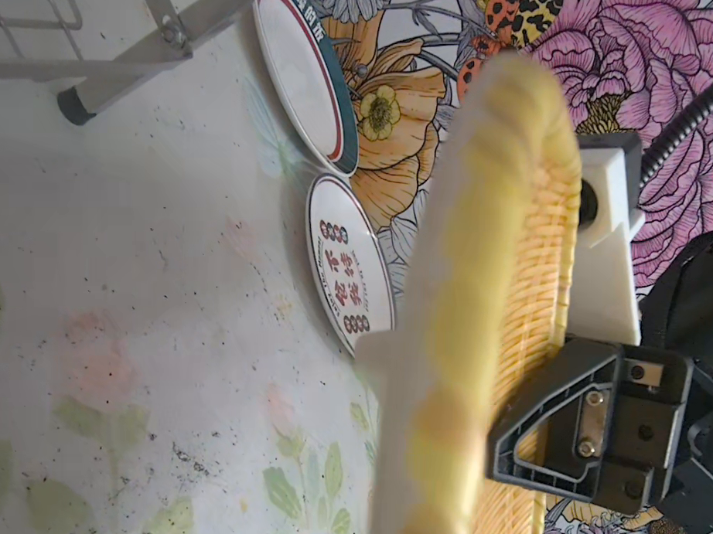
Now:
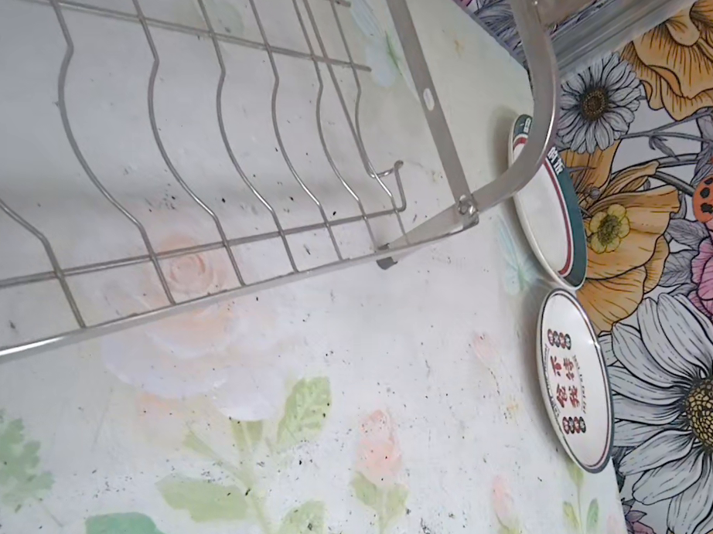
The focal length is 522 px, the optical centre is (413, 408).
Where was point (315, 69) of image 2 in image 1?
out of view
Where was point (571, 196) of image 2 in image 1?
[337, 72]
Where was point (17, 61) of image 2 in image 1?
out of view
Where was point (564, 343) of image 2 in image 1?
[340, 236]
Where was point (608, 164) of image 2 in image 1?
[373, 38]
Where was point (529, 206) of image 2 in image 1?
[291, 81]
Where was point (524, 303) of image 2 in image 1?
[290, 189]
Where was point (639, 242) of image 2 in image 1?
[410, 129]
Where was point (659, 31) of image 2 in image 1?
out of view
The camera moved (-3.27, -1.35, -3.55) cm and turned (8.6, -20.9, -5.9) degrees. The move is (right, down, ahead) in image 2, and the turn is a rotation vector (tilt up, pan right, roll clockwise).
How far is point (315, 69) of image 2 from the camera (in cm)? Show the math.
Same point in image 1: out of view, so can't triangulate
Depth ≈ 35.8 cm
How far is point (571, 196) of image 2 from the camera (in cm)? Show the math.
Same point in image 1: (337, 72)
Lens distortion: small, but non-square pixels can throw off triangulation
Depth ≈ 70.5 cm
